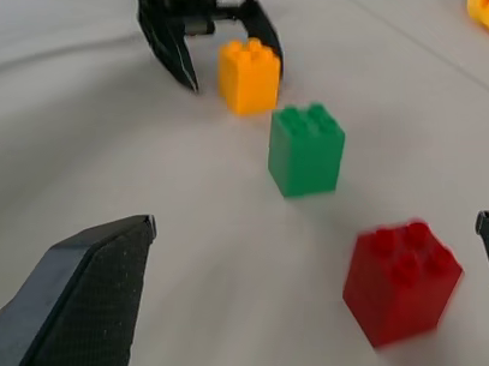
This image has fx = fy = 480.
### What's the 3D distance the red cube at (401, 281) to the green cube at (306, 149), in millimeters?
100 mm

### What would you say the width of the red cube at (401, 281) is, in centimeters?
5.1 cm

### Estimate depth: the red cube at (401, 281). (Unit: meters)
0.181 m

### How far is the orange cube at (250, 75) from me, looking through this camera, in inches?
12.5 in

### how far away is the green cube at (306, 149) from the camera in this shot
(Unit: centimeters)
25.3 cm

